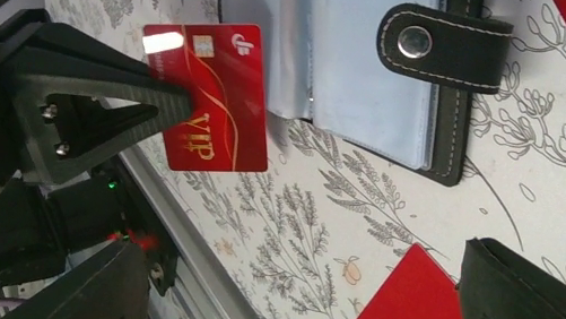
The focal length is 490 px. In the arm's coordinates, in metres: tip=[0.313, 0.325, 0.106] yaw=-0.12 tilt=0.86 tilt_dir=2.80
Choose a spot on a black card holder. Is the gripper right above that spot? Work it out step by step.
Black card holder: pixel (458, 61)
Spot straight below the gripper: (537, 143)
Offset right in the picture ≈ -0.014 m
Offset up in the picture ≈ 0.029 m
Picture right, in the arm's axes = (cos(yaw), sin(yaw)) = (cos(-0.12), sin(-0.12)) = (0.993, -0.120)
Picture up, in the arm's axes = (-sin(yaw), cos(yaw)) = (0.120, 0.993)
Move = offset right × picture right + offset up × picture up = -0.014 × (0.993, -0.120) + 0.029 × (0.120, 0.993) = (-0.010, 0.030) m
Target = tip + move = (0.313, 0.325) + (-0.010, 0.030) = (0.303, 0.355) m
Length of the move = √((-0.010)² + 0.030²) = 0.032 m
Lined up (within 0.02 m)? 0.032 ≥ 0.02, so no
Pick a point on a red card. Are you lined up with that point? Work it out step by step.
Red card: pixel (206, 58)
Spot straight below the gripper: (537, 143)
Offset right in the picture ≈ -0.132 m
Offset up in the picture ≈ 0.014 m
Picture right, in the arm's axes = (cos(yaw), sin(yaw)) = (cos(-0.12), sin(-0.12)) = (0.993, -0.120)
Picture up, in the arm's axes = (-sin(yaw), cos(yaw)) = (0.120, 0.993)
Move = offset right × picture right + offset up × picture up = -0.132 × (0.993, -0.120) + 0.014 × (0.120, 0.993) = (-0.129, 0.030) m
Target = tip + move = (0.313, 0.325) + (-0.129, 0.030) = (0.184, 0.355) m
Length of the move = √((-0.129)² + 0.030²) = 0.132 m
Lined up (within 0.02 m)? 0.132 ≥ 0.02, so no
